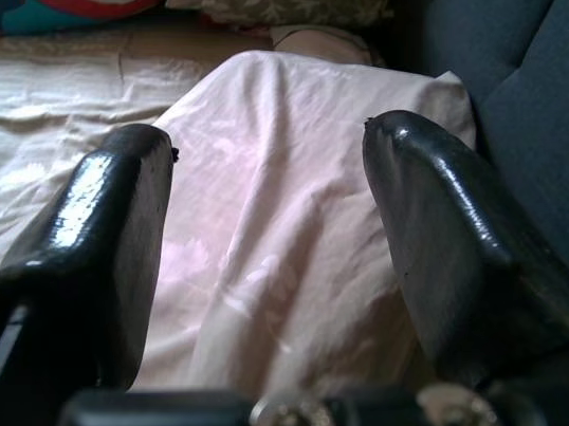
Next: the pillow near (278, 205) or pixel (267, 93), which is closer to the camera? pillow near (278, 205)
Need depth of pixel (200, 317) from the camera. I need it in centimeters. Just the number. 28.5
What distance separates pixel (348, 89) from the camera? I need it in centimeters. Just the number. 52.7
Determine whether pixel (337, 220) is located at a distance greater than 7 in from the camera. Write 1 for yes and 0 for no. 1
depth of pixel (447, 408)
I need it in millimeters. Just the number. 51
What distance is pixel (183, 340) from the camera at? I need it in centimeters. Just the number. 27.2
